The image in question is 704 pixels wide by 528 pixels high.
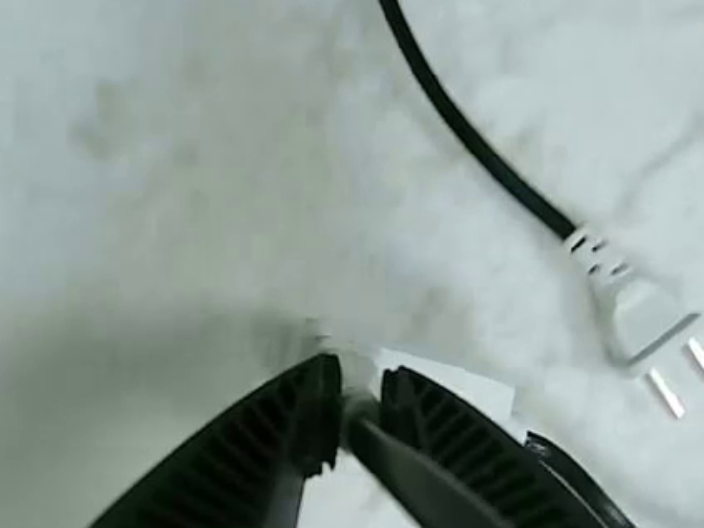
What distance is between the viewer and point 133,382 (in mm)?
182

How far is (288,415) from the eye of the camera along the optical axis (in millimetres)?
119

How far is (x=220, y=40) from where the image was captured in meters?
0.19

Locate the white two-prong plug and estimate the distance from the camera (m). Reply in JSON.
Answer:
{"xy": [631, 314], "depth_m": 0.178}

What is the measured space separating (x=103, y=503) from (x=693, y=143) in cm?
17.1

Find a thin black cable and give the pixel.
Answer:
[470, 136]

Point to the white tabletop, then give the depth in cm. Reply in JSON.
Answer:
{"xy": [105, 87], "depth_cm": 18.8}

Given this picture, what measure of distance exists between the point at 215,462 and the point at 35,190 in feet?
0.35

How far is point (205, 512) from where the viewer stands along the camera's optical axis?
9.6cm

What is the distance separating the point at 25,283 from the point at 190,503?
0.11 meters

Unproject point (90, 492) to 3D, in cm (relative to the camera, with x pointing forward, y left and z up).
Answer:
(18.0, 6.1, -5.4)

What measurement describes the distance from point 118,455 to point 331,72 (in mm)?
106

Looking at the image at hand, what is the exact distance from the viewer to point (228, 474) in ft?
0.34

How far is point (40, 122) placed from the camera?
0.612ft

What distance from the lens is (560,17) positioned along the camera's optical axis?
0.19m

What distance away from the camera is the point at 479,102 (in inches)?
7.47

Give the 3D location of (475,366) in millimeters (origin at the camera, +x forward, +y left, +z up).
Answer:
(185, -31, -26)
